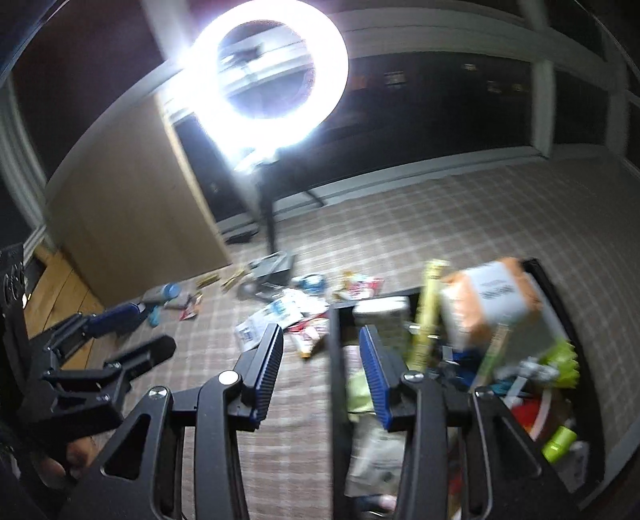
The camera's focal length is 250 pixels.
Question: What's the depth to the spot at <162, 347>? No need to be exact.
Answer: 13 cm

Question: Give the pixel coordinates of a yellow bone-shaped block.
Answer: can't see any yellow bone-shaped block

Question: Point to a checked carpet, then give the depth in cm.
Answer: <460, 224>, 41 cm

